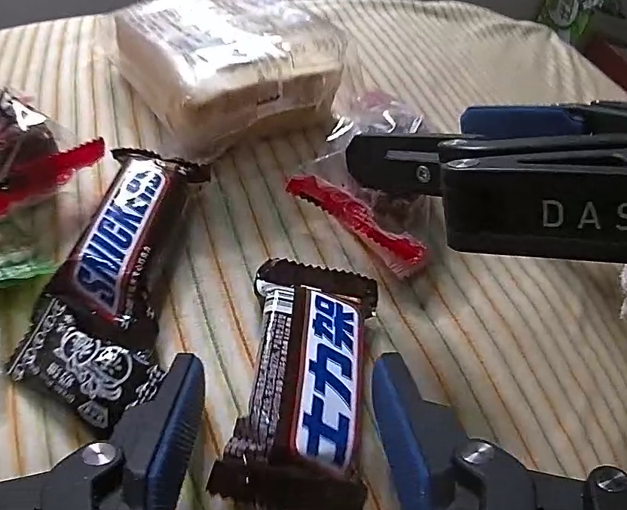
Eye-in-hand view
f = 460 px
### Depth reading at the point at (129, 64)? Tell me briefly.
About 20.2 centimeters from the camera.

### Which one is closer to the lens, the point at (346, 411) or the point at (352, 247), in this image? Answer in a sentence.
The nearer one is the point at (346, 411).

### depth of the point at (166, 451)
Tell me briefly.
Roughly 7.5 centimeters from the viewpoint.

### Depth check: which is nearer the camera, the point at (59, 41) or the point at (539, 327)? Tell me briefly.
The point at (539, 327), by the look of it.

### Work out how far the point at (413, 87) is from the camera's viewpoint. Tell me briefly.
25.8 centimeters, roughly.

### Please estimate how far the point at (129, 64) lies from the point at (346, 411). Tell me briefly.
Close to 18.7 centimeters.

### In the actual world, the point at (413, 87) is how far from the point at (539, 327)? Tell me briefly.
Estimated: 15.8 centimeters.

